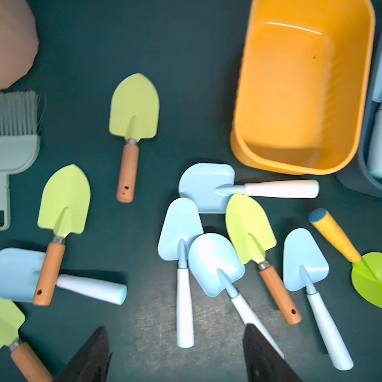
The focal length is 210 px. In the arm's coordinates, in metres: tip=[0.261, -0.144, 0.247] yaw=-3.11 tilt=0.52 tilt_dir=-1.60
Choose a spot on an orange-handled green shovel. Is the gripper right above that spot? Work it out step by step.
Orange-handled green shovel: pixel (380, 281)
Spot straight below the gripper: (171, 245)
Error right in the image ≈ 0.327 m
Error up in the image ≈ -0.055 m
Image right, in the arm's axes = (cos(yaw), sin(yaw)) = (cos(-3.11), sin(-3.11)) = (-1.000, -0.032)
Image up, in the arm's axes = (-sin(yaw), cos(yaw)) = (0.032, -1.000)
Move = error right × image right + error up × image up = 0.327 × (-1.000, -0.032) + (-0.055) × (0.032, -1.000) = (-0.329, 0.045) m
New position = tip + move = (0.261, -0.144) + (-0.329, 0.045) = (-0.068, -0.099) m
Length of the move = √((-0.329)² + 0.045²) = 0.332 m
Lined up (within 0.02 m)? 0.332 ≥ 0.02, so no
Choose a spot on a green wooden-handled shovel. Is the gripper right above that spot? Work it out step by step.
Green wooden-handled shovel: pixel (250, 228)
Spot straight below the gripper: (171, 245)
Error right in the image ≈ 0.121 m
Error up in the image ≈ 0.022 m
Image right, in the arm's axes = (cos(yaw), sin(yaw)) = (cos(-3.11), sin(-3.11)) = (-1.000, -0.032)
Image up, in the arm's axes = (-sin(yaw), cos(yaw)) = (0.032, -1.000)
Move = error right × image right + error up × image up = 0.121 × (-1.000, -0.032) + 0.022 × (0.032, -1.000) = (-0.120, -0.026) m
New position = tip + move = (0.261, -0.144) + (-0.120, -0.026) = (0.141, -0.170) m
Length of the move = √((-0.120)² + (-0.026)²) = 0.123 m
Lined up (within 0.02 m)? 0.123 ≥ 0.02, so no
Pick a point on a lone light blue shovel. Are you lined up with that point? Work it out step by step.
Lone light blue shovel: pixel (15, 272)
Spot straight below the gripper: (171, 245)
Error right in the image ≈ -0.228 m
Error up in the image ≈ -0.035 m
Image right, in the arm's axes = (cos(yaw), sin(yaw)) = (cos(-3.11), sin(-3.11)) = (-1.000, -0.032)
Image up, in the arm's axes = (-sin(yaw), cos(yaw)) = (0.032, -1.000)
Move = error right × image right + error up × image up = -0.228 × (-1.000, -0.032) + (-0.035) × (0.032, -1.000) = (0.227, 0.042) m
New position = tip + move = (0.261, -0.144) + (0.227, 0.042) = (0.488, -0.102) m
Length of the move = √(0.227² + 0.042²) = 0.231 m
Lined up (within 0.02 m)? 0.231 ≥ 0.02, so no
